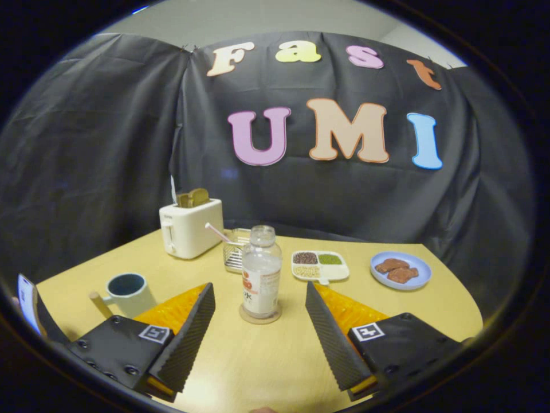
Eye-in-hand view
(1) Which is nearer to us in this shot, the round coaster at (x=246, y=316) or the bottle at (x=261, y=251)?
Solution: the bottle
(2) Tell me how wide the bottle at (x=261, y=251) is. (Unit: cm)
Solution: 5.4 cm
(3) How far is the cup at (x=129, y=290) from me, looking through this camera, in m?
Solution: 0.235 m
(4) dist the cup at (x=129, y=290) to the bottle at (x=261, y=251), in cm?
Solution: 24.8 cm
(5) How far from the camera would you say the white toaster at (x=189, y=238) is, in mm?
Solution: 496 mm
